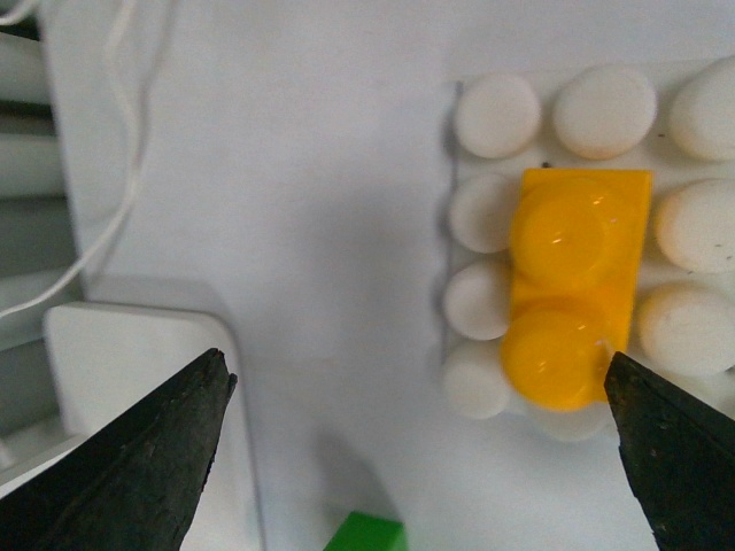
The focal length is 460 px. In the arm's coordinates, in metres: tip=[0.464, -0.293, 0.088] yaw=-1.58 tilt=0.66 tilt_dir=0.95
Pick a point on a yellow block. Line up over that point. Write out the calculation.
Yellow block: at (574, 287)
Going straight down, the gripper lands at: (503, 309)
Error right in the image ≈ 0.027 m
Error up in the image ≈ 0.015 m
Image right, in the arm's axes = (cos(yaw), sin(yaw)) = (cos(-1.58), sin(-1.58)) = (-0.009, -1.000)
Image up, in the arm's axes = (-sin(yaw), cos(yaw)) = (1.000, -0.009)
Move = error right × image right + error up × image up = 0.027 × (-0.009, -1.000) + 0.015 × (1.000, -0.009) = (0.015, -0.027) m
Target = tip + move = (0.464, -0.293) + (0.015, -0.027) = (0.479, -0.320) m
Length of the move = √(0.015² + (-0.027)²) = 0.031 m
Already lined up (within 0.02 m)? 0.031 ≥ 0.02, so no
